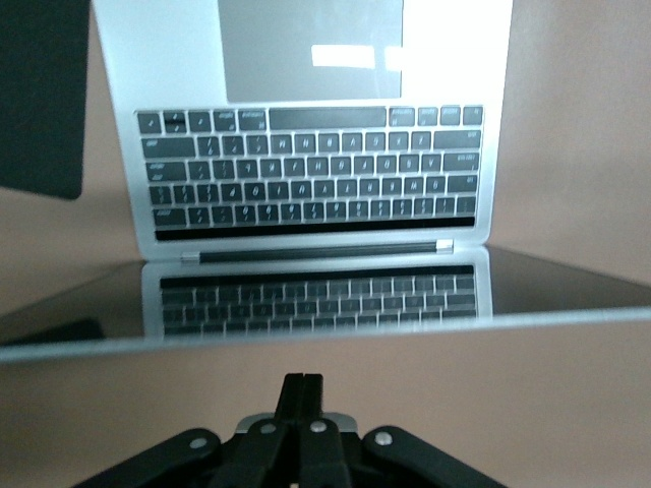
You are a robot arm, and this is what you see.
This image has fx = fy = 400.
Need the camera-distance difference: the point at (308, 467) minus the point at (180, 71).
-19.8 cm
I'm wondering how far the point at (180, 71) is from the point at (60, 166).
12.2 cm
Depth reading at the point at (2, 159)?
30.1 cm
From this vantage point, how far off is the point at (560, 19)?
30.9 cm
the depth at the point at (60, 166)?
30.6 cm
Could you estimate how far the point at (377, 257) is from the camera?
34.9 cm
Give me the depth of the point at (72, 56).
28.5 cm
